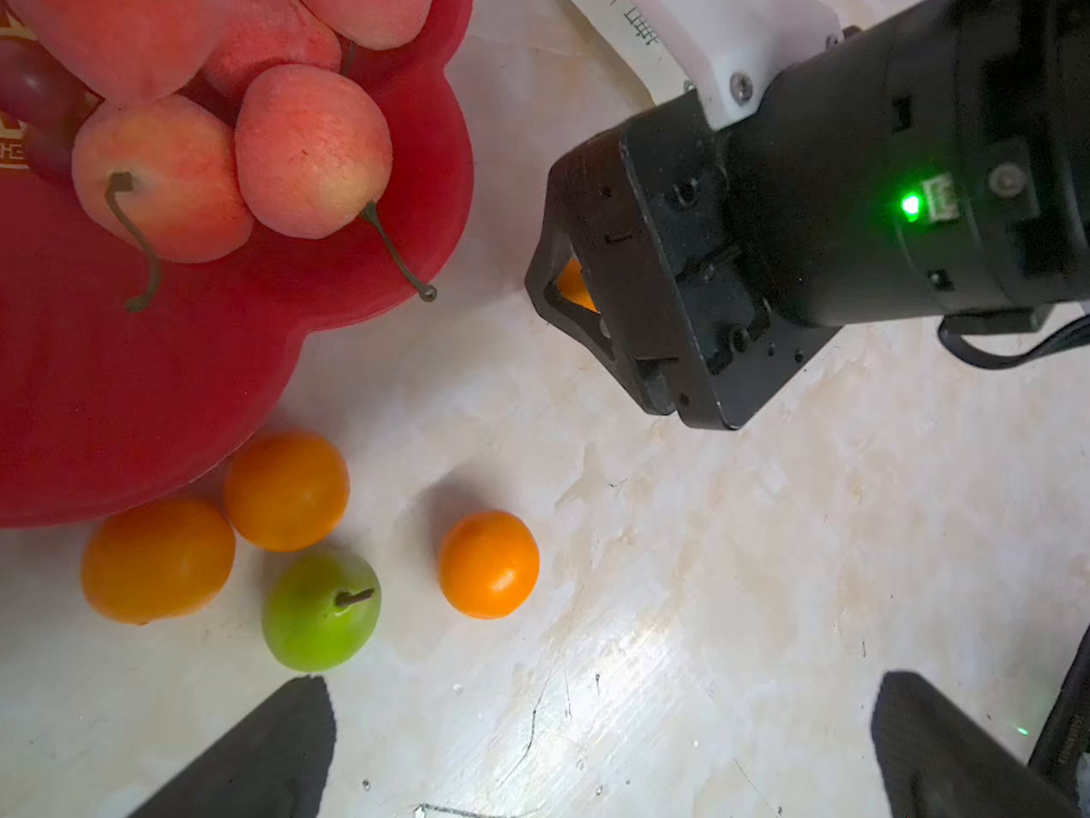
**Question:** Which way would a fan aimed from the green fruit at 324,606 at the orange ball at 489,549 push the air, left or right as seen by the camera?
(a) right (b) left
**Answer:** (a) right

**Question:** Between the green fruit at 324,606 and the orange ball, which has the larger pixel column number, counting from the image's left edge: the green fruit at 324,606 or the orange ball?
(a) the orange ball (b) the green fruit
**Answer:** (a) the orange ball

